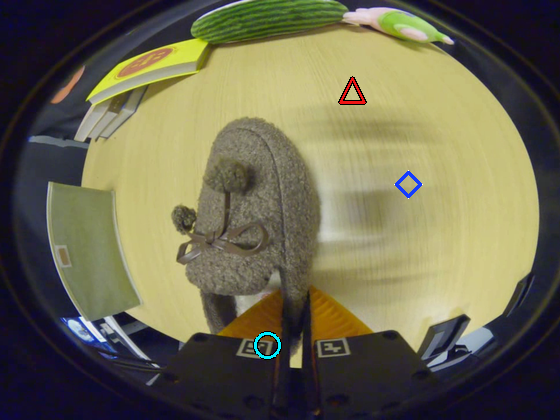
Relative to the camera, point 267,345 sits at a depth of 0.062 m.
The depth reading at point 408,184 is 0.132 m.
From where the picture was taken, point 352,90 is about 0.144 m away.
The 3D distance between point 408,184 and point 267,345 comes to 0.161 m.
